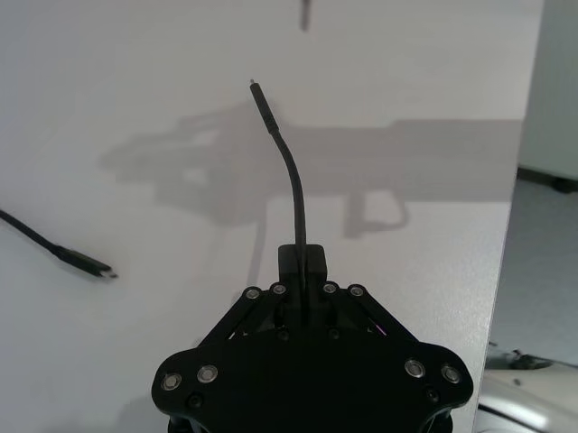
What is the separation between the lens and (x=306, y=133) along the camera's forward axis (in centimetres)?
25.0

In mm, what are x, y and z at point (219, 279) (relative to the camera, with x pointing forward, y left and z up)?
(204, 40, -35)

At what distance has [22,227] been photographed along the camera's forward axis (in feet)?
0.712

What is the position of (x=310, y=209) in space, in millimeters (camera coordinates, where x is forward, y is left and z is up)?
(224, -14, 5)

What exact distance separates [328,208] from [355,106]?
87 mm

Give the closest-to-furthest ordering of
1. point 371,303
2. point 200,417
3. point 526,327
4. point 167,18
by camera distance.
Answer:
point 200,417
point 371,303
point 167,18
point 526,327

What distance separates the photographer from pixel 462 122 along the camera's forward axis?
256 mm

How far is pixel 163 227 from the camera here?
0.219 metres

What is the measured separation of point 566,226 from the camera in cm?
116.1

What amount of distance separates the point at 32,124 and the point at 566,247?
1392mm

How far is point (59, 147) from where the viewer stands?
9.68 inches

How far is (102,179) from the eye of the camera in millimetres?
234

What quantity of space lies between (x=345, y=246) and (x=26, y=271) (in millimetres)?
192

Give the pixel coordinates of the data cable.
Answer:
[293, 180]

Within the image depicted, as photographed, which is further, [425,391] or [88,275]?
[88,275]

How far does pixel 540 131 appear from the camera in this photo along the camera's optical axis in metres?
1.054

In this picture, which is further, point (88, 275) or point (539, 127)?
point (539, 127)

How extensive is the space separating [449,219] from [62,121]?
0.277m
